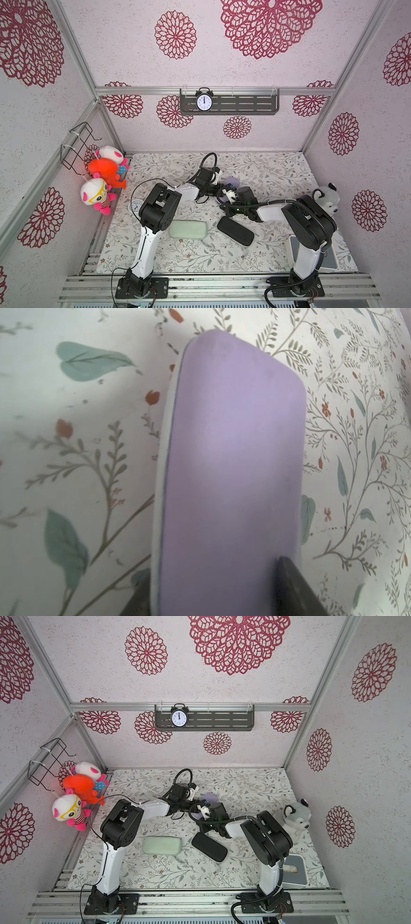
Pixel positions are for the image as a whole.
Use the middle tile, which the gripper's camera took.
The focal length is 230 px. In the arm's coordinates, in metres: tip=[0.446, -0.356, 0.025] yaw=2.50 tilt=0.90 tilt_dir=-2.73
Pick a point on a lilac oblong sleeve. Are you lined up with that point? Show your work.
Lilac oblong sleeve: at (229, 449)
Going straight down, the gripper lands at: (229, 569)
Gap right in the image ≈ -0.010 m
Gap up in the image ≈ 0.042 m
Image right, in the arm's axes = (cos(yaw), sin(yaw)) = (cos(2.50), sin(2.50)) = (-0.801, 0.598)
Image up, in the arm's axes = (-sin(yaw), cos(yaw)) = (-0.598, -0.801)
Move = gap right × image right + gap up × image up = -0.010 × (-0.801, 0.598) + 0.042 × (-0.598, -0.801) = (-0.017, -0.040) m
Target = tip + move = (0.446, -0.356) + (-0.017, -0.040) = (0.429, -0.396) m
Length of the move = √((-0.017)² + (-0.040)²) = 0.043 m
Lined up (within 0.02 m)? 0.043 ≥ 0.02, so no
